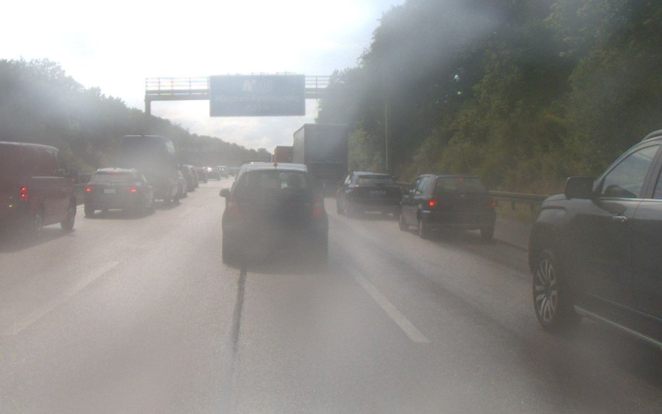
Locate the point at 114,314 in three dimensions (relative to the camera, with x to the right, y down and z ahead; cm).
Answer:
(-225, 106, 869)

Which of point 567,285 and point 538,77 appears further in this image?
point 538,77

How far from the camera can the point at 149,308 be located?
9064 mm

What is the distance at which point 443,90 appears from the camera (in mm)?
70589

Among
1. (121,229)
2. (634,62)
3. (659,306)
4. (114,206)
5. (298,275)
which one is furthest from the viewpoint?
(634,62)

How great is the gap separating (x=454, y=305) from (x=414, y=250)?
21.3 feet

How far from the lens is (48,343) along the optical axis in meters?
7.15

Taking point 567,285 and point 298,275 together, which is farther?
point 298,275

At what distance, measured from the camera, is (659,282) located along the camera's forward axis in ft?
20.4

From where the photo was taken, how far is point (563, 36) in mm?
40450

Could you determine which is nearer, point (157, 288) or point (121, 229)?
point (157, 288)

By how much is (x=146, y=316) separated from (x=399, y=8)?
64319mm

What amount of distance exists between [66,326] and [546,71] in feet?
122

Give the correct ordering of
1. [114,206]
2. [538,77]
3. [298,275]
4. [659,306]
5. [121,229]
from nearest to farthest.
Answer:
[659,306] → [298,275] → [121,229] → [114,206] → [538,77]

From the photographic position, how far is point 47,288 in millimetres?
10536

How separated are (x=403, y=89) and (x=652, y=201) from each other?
241 feet

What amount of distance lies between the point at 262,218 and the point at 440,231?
21.0ft

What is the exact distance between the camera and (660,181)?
644 cm

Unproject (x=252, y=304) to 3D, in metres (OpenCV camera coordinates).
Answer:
(-0.88, 1.05, 9.48)

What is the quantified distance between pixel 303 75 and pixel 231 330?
208ft

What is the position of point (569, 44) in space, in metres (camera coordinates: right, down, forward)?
(10.95, -7.13, 39.15)

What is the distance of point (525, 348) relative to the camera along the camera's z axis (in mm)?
7508

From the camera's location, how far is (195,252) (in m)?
15.2
